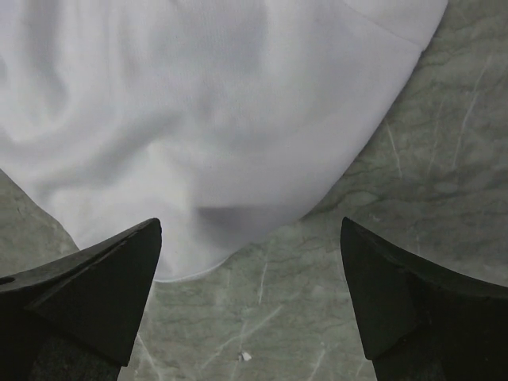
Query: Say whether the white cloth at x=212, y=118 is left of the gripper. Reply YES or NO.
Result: YES
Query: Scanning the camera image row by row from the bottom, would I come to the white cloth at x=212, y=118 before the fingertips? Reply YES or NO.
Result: NO
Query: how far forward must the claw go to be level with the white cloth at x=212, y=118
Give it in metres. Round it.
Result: 0.05
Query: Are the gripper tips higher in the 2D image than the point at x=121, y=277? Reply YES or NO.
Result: YES
